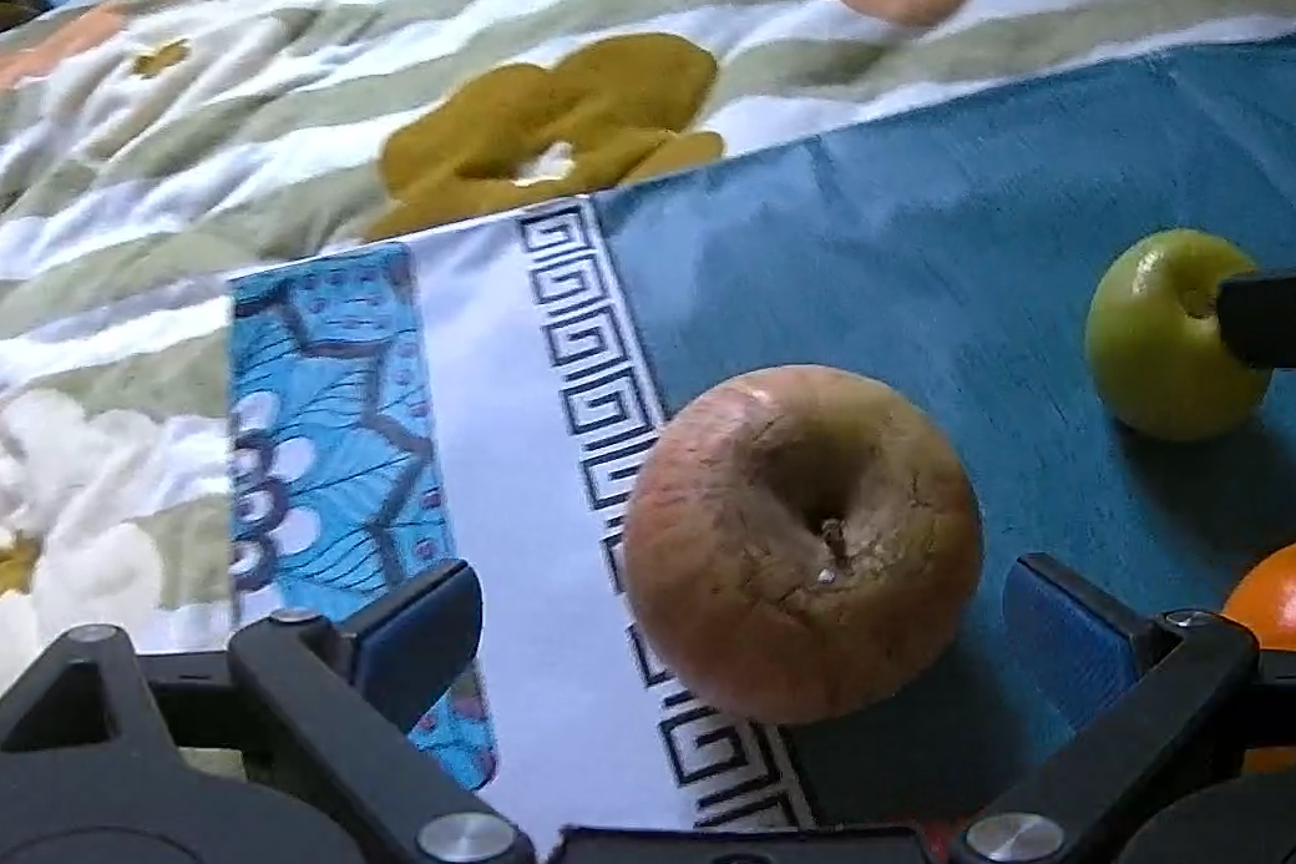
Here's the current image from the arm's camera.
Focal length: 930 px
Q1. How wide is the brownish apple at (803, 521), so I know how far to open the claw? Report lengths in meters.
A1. roughly 0.068 meters

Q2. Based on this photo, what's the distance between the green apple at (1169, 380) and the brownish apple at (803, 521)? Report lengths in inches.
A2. Roughly 4.1 inches in a straight line.

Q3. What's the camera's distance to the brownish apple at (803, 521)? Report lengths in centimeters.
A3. It's 16.8 centimeters away.

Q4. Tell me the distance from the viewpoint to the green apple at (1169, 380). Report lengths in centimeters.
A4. I'd estimate 21.0 centimeters.

